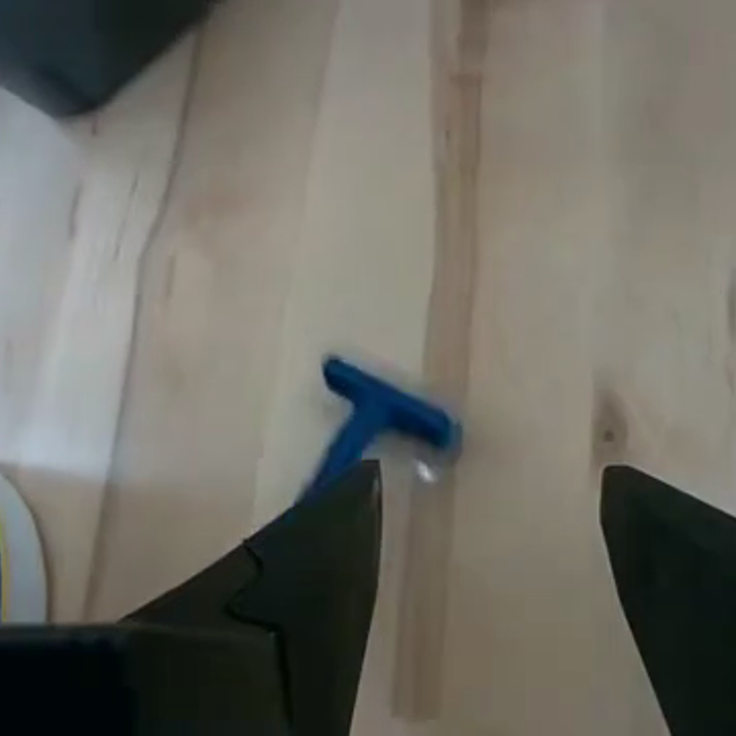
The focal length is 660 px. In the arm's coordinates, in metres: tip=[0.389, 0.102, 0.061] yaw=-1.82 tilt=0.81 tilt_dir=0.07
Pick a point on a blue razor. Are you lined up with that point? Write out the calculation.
Blue razor: pixel (389, 416)
Spot straight below the gripper: (543, 536)
Gap right in the picture ≈ -0.036 m
Gap up in the picture ≈ 0.030 m
Picture right, in the arm's axes = (cos(yaw), sin(yaw)) = (cos(-1.82), sin(-1.82)) = (-0.247, -0.969)
Picture up, in the arm's axes = (-sin(yaw), cos(yaw)) = (0.969, -0.247)
Move = gap right × picture right + gap up × picture up = -0.036 × (-0.247, -0.969) + 0.030 × (0.969, -0.247) = (0.038, 0.027) m
New position = tip + move = (0.389, 0.102) + (0.038, 0.027) = (0.427, 0.129) m
Length of the move = √(0.038² + 0.027²) = 0.047 m
Lined up (within 0.02 m)? 0.047 ≥ 0.02, so no
